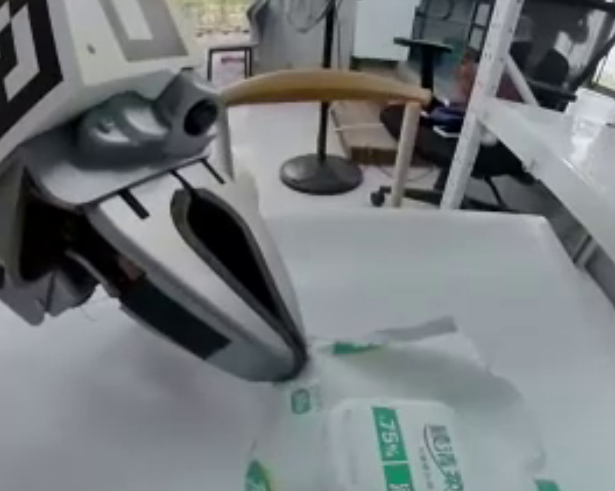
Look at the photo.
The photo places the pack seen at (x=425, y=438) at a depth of 4.6 inches.
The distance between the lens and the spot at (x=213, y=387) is 7.5 inches.
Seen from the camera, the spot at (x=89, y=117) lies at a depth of 4.7 inches.
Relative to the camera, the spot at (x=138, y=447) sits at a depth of 6.4 inches.
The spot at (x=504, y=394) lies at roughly 5.3 inches from the camera.
